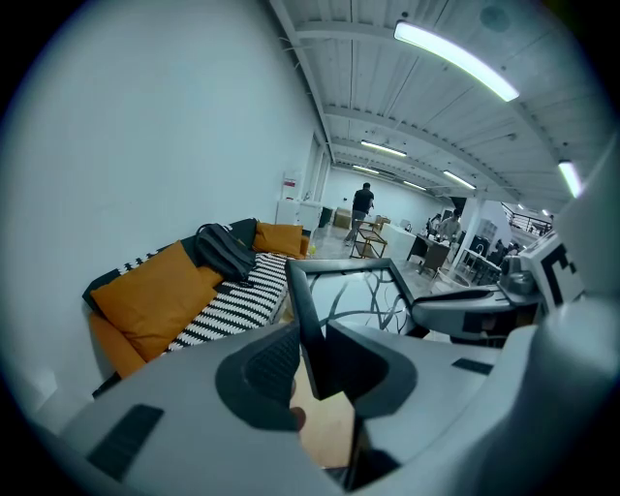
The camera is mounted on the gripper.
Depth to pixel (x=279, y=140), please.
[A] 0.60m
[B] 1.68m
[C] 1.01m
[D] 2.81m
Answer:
B
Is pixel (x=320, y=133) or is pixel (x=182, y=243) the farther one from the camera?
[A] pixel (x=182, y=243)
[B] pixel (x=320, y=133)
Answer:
B
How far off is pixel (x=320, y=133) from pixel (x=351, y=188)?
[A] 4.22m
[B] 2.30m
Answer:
B
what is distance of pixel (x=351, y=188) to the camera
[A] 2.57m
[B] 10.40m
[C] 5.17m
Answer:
C
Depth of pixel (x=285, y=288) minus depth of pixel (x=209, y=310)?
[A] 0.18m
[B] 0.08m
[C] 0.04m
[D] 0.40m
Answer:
D
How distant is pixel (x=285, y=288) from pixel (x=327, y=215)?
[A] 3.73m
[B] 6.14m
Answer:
A
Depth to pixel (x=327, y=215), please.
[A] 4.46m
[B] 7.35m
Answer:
A
